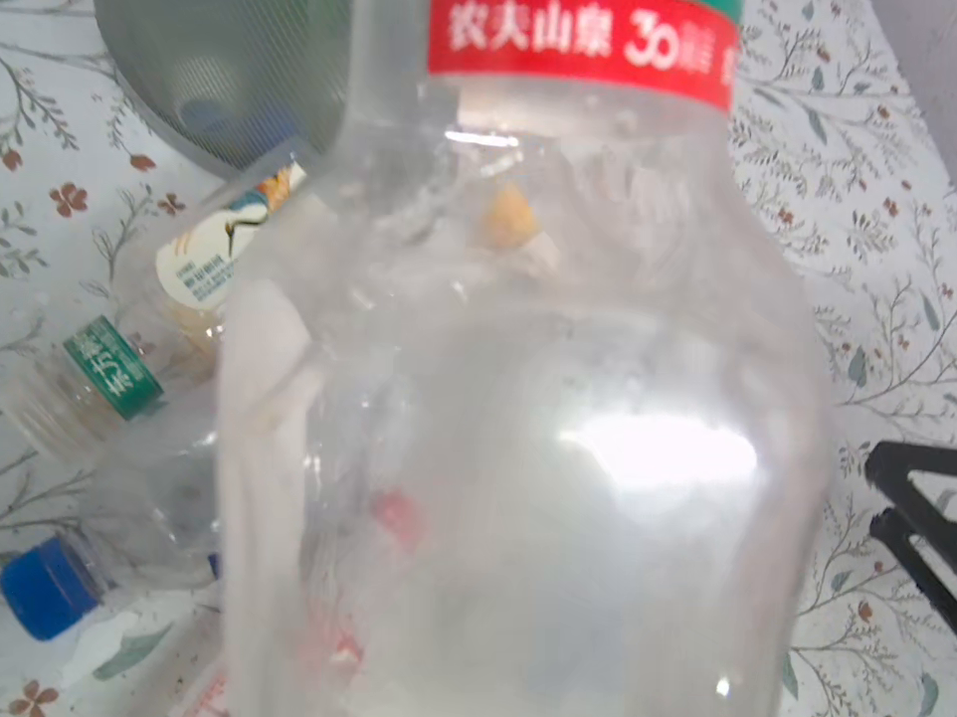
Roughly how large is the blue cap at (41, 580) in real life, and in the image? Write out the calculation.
Physical span ≈ 2.9 cm
Opposite edges: (25, 552), (69, 626)
Span in pixels = sqrt((69 - 25)^2 + (626 - 552)^2) = 86 px
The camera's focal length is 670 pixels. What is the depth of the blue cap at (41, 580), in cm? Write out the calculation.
Depth = focal length * physical span / span in pixels = 670 * 2.9 / 86 = 22.6 cm
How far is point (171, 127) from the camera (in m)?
0.338
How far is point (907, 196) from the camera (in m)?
0.582
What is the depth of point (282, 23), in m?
0.267
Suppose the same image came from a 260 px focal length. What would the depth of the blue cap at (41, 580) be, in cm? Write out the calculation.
Depth = focal length * physical span / span in pixels = 260 * 2.9 / 86 = 8.8 cm
